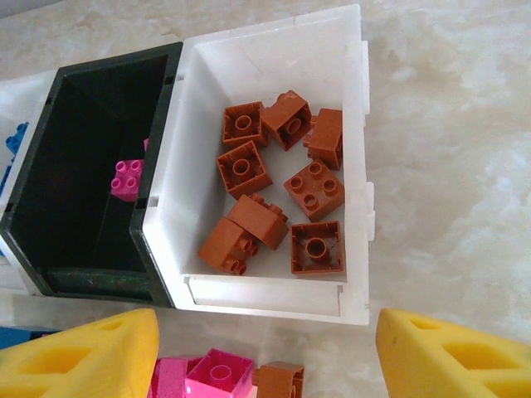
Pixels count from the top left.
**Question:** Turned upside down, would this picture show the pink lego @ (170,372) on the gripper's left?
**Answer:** No.

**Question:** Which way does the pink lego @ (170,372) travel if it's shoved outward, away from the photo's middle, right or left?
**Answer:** Left.

